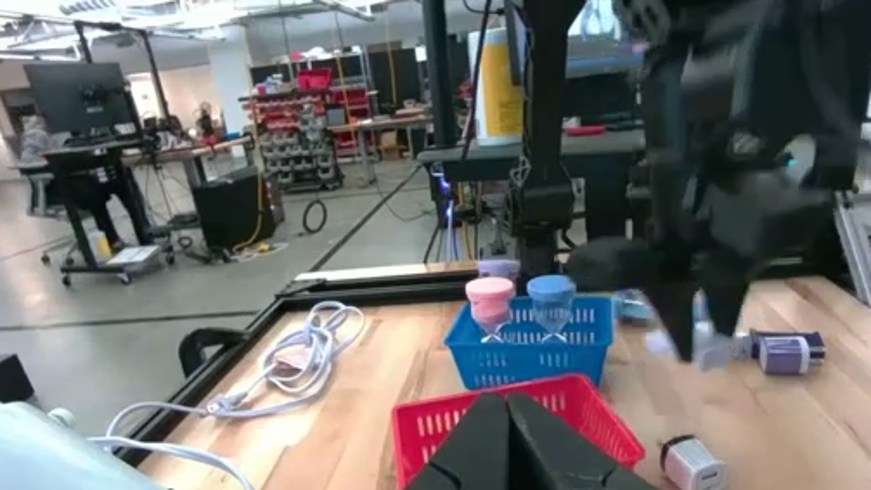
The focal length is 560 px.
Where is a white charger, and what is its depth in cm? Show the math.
Location: (691, 468)
Opposite edges: (675, 485), (708, 452)
Span in the image = sqrt((708 - 675)**2 + (485 - 452)**2) = 47 px
Physical span ~ 3.2 cm
Depth = focal length * physical span / span in the image = 560 * 3.2 / 47 = 38.1 cm
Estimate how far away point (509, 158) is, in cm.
105.8
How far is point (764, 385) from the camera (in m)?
0.493
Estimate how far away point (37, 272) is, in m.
4.349
